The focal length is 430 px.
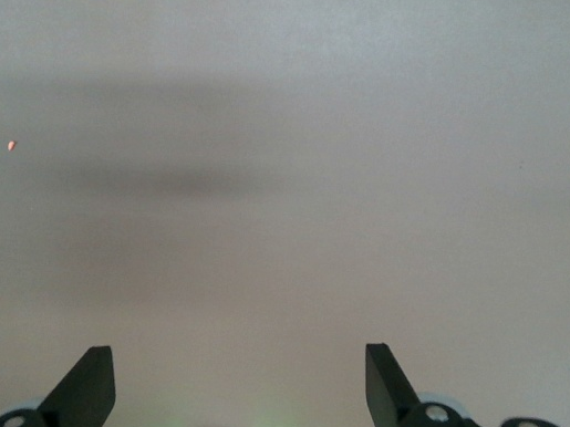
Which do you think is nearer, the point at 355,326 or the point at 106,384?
the point at 106,384

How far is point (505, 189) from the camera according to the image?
57.4 cm

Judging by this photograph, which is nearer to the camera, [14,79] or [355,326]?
[14,79]

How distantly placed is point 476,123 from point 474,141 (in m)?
0.023

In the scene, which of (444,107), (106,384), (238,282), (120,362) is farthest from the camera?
(120,362)

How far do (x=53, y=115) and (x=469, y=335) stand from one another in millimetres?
658

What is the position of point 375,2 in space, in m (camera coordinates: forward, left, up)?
(0.484, -0.104, 0.242)

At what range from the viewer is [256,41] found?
0.494m

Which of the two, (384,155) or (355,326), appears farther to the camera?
(355,326)

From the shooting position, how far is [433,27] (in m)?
0.496

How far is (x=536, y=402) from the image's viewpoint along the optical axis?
0.710 meters

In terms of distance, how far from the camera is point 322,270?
1.996 feet

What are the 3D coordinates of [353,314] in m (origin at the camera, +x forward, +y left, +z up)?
(0.637, -0.100, -0.148)

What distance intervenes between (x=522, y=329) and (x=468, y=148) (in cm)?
30.2

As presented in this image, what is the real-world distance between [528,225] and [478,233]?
0.223 feet

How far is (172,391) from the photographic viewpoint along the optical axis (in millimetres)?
677

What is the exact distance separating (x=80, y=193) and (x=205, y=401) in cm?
37.9

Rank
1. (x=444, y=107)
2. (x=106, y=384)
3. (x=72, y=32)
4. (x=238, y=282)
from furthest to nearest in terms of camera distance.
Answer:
(x=238, y=282) → (x=444, y=107) → (x=72, y=32) → (x=106, y=384)

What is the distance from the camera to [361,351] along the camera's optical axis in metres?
0.661

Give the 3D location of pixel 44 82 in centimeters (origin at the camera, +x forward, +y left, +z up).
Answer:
(50.0, 29.2, 15.9)

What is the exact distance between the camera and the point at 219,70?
504mm

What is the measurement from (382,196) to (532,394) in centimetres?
43.0

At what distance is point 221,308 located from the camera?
624 millimetres
